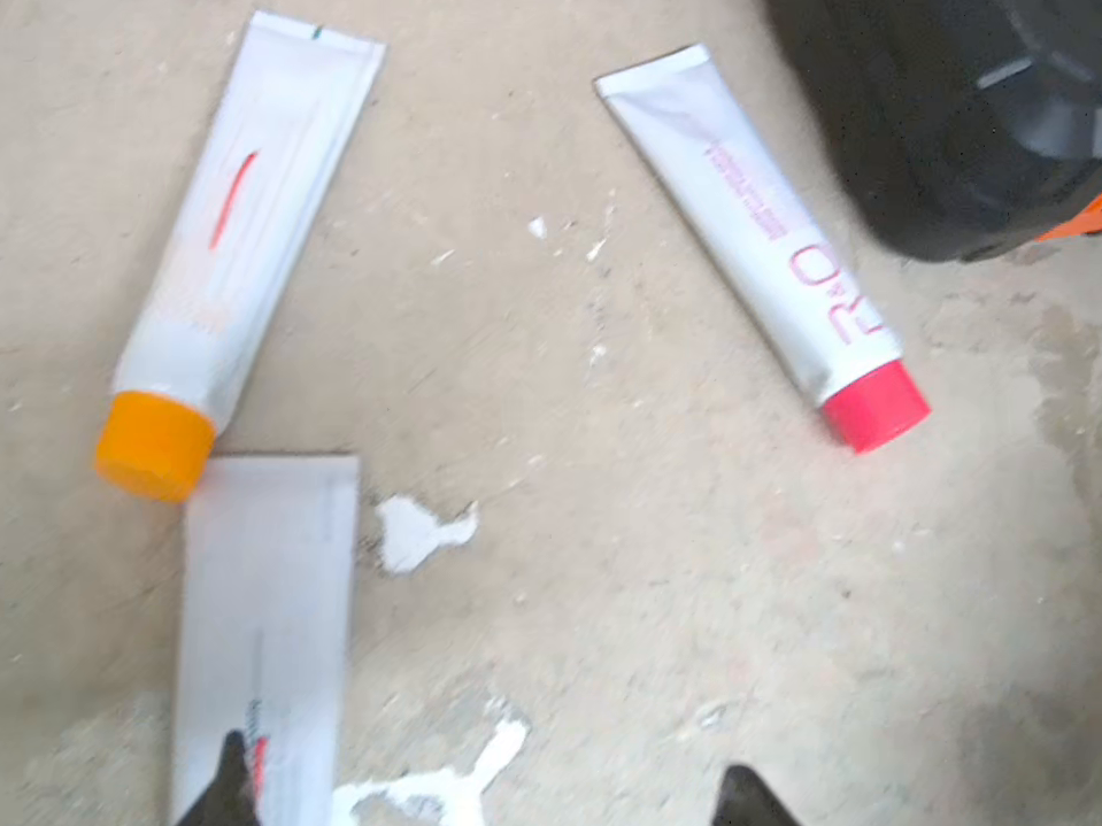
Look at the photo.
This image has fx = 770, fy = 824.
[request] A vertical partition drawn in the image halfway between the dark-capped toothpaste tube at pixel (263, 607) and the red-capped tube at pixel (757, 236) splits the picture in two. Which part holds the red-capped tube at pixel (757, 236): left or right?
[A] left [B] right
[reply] [B]
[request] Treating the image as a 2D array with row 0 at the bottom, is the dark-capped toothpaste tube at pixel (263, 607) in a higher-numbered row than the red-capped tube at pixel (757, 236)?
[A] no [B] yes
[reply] [A]
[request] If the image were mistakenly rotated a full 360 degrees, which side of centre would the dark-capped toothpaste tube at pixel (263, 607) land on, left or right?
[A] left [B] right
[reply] [A]
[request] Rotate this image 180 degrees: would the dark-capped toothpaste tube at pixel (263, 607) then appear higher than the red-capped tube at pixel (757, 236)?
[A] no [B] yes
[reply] [B]
